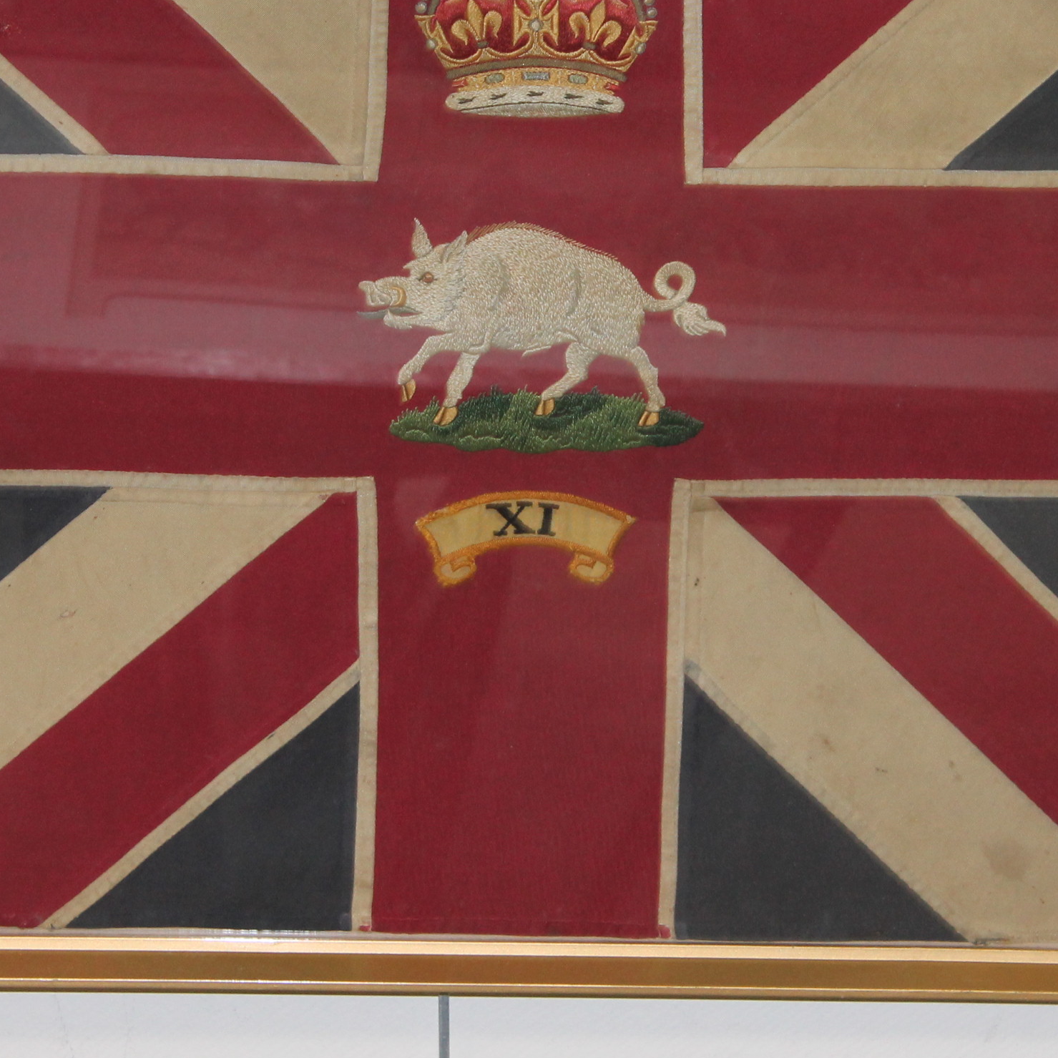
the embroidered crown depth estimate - 63.7 centimeters
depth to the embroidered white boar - 65.2 centimeters
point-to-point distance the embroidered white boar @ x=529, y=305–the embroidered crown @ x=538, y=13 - 12.0 centimeters
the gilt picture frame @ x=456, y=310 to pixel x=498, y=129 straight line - 7.7 centimeters
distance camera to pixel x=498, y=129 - 65.0 centimeters
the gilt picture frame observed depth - 65.3 centimeters
